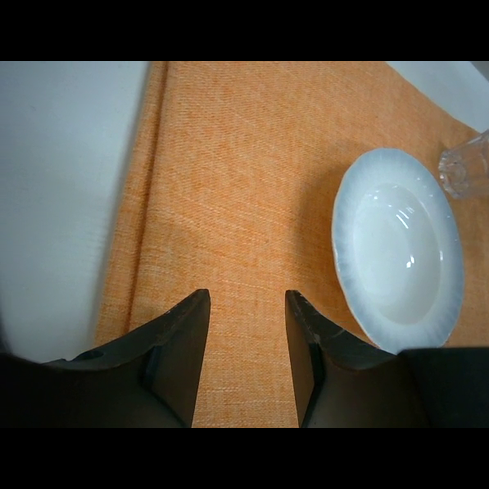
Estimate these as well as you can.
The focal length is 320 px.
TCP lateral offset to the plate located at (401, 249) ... Right: 14.1 cm.
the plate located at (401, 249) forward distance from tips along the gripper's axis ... 12.4 cm.
